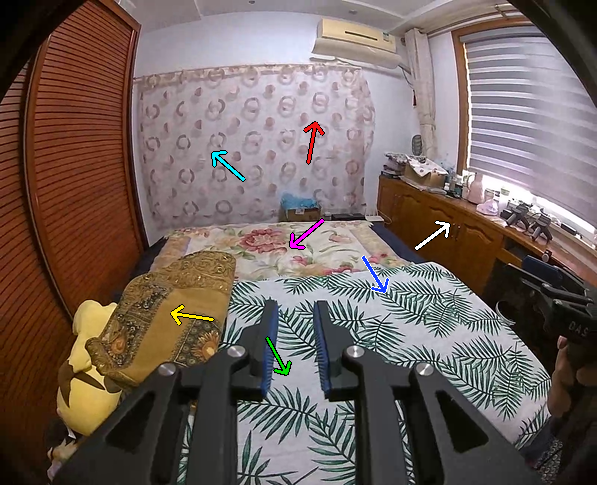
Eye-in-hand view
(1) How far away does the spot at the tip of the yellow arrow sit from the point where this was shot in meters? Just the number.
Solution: 0.31
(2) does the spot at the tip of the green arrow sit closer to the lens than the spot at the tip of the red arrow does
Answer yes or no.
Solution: yes
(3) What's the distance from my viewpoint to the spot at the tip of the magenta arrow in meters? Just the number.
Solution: 1.25
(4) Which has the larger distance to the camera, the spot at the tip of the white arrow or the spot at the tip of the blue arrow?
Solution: spot at the tip of the white arrow
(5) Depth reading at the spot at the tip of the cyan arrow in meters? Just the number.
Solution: 1.84
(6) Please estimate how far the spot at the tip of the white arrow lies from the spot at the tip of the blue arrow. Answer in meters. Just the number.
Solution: 1.32
